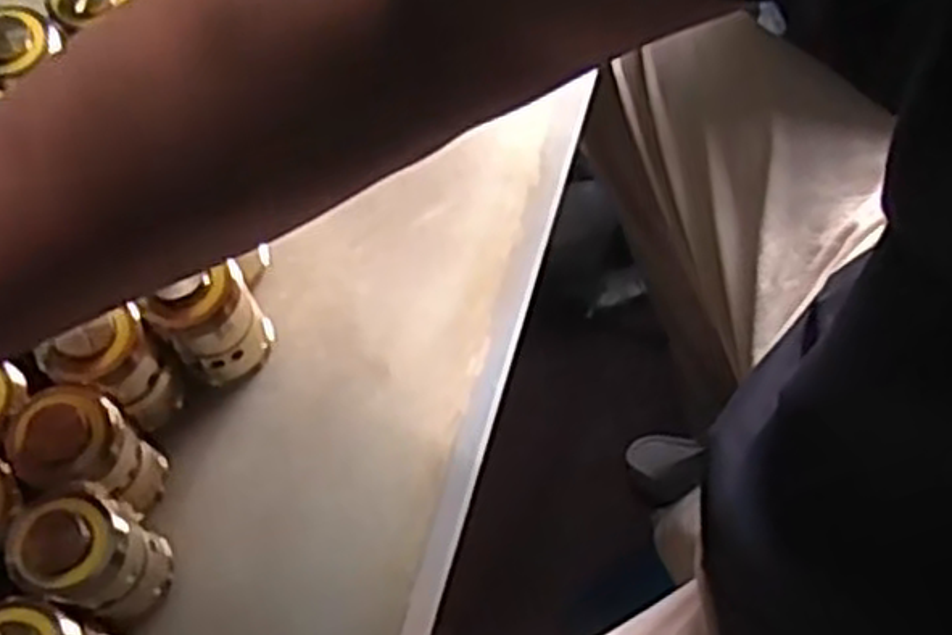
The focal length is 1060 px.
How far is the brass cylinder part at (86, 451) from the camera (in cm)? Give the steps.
Edge pixels: (5, 435), (168, 469)
Physical size ≈ 6.4 cm
Size in pixels = √((168 − 5)² + (469 − 435)²) = 167 px
Distance from the camera = focal length × physical size / size in pixels = 1060 × 6.4 / 167 = 40.6 cm
